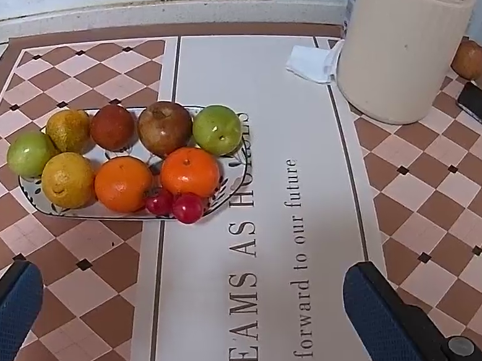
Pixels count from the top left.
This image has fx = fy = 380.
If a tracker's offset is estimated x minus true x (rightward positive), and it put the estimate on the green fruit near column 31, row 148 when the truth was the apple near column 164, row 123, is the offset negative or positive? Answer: negative
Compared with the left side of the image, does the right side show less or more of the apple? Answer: less
